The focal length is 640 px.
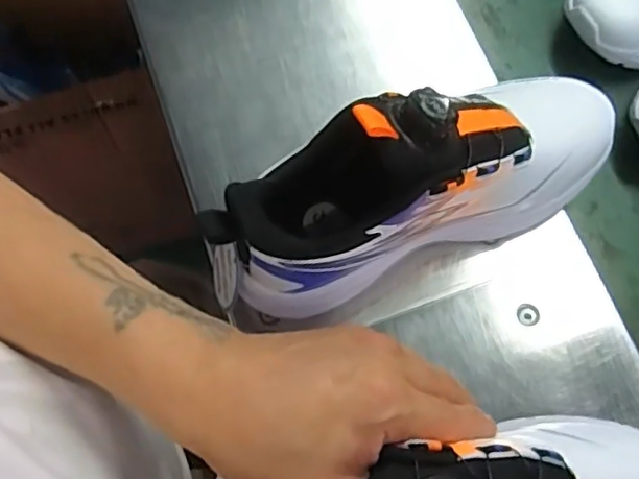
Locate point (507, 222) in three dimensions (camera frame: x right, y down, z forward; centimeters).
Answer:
(12.1, -1.0, 41.2)

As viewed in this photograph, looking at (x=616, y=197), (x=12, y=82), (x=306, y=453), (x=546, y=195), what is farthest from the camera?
(x=12, y=82)

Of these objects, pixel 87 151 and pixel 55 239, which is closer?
pixel 55 239

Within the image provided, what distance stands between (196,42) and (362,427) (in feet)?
1.100

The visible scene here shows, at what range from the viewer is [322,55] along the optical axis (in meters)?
0.481

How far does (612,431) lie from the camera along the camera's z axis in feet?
1.140

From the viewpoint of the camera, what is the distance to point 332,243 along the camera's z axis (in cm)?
33.7

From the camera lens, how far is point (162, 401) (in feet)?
0.917

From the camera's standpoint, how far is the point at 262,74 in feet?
1.562

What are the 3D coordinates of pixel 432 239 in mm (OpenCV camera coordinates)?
(72, 0, 410)

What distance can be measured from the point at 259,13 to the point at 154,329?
298 millimetres

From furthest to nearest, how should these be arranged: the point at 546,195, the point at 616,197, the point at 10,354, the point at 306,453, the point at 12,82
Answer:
1. the point at 12,82
2. the point at 616,197
3. the point at 546,195
4. the point at 10,354
5. the point at 306,453

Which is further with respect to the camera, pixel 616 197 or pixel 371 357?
pixel 616 197

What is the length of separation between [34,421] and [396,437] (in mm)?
166

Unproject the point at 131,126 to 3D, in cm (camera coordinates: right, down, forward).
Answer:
(-24.0, -14.3, 83.2)

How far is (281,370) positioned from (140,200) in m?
0.659

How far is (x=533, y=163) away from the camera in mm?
372

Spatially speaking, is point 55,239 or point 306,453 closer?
point 306,453

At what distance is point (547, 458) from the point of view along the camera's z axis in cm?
30.7

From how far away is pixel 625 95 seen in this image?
0.503m

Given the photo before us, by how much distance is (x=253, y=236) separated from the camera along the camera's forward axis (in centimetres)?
32.4

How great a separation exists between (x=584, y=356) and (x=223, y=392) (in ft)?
0.803

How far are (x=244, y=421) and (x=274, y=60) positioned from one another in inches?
11.60
